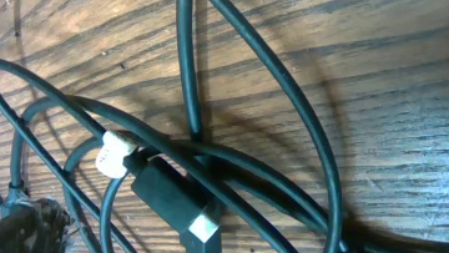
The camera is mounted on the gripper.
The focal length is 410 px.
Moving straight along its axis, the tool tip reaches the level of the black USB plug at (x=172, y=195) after 1.9 centimeters.
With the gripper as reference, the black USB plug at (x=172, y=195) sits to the left.
